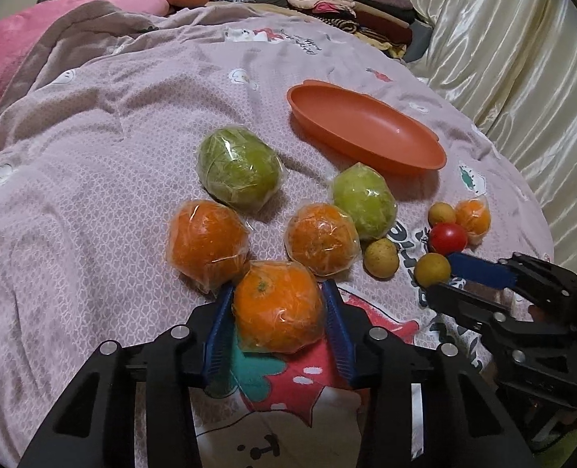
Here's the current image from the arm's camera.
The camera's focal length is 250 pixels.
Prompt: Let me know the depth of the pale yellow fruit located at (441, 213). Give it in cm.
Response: 17.6 cm

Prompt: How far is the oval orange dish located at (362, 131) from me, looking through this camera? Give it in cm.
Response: 22.2 cm

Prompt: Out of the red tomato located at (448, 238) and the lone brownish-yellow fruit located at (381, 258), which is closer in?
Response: The lone brownish-yellow fruit

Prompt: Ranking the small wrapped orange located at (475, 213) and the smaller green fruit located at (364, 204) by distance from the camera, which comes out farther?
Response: The small wrapped orange

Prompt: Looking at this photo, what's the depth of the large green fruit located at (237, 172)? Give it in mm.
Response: 122 mm

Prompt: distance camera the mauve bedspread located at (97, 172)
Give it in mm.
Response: 113 mm

